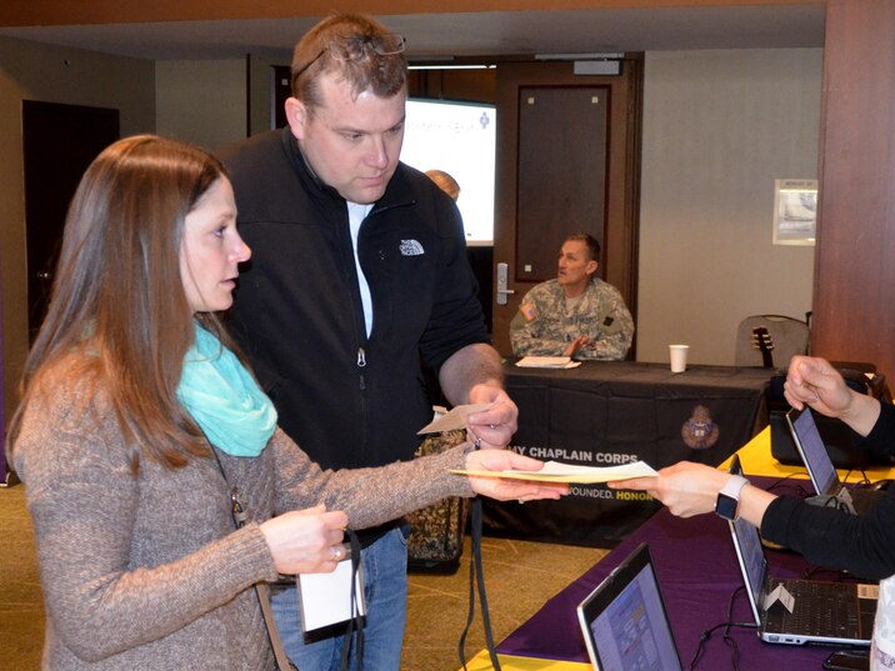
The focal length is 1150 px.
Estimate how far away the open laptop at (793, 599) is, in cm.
234.0
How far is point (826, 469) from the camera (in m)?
3.010
